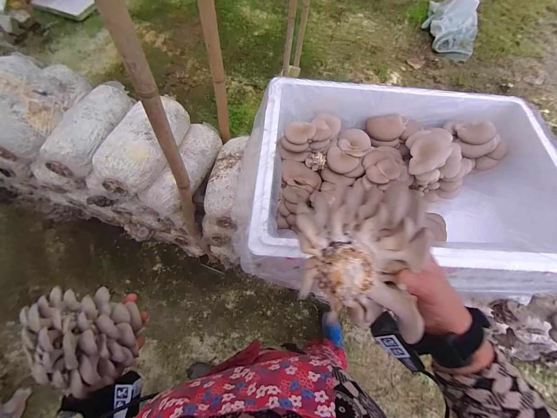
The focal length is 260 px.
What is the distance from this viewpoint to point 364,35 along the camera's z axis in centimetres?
220.6

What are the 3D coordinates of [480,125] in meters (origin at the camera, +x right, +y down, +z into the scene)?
(0.449, -0.185, 0.573)

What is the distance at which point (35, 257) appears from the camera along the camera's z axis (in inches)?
54.95

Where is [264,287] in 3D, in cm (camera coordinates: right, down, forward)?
(-7.2, 40.5, 132.1)

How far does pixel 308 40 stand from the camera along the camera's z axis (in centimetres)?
214.4

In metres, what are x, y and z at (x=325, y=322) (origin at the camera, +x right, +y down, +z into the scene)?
(0.223, 0.533, 1.215)

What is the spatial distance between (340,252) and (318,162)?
0.361 m

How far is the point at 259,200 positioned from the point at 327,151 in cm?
24.1

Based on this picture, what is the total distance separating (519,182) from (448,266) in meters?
0.311

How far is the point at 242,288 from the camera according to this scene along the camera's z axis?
1323 millimetres

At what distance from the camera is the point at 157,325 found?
4.081ft

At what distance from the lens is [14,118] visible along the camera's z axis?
713 mm

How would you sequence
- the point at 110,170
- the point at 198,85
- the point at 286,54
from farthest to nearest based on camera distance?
the point at 198,85 → the point at 286,54 → the point at 110,170

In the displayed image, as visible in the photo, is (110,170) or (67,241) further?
(67,241)

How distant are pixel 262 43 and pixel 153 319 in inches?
84.67

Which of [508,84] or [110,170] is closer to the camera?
[110,170]

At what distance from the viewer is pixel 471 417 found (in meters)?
0.256

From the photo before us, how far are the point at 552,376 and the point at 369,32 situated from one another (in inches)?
101.35

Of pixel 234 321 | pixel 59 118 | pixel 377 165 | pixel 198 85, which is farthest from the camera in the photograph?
pixel 198 85

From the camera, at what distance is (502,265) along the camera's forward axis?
15.87 inches

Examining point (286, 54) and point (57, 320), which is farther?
point (286, 54)

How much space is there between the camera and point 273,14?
2.278 meters

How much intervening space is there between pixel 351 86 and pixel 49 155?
2.641 ft
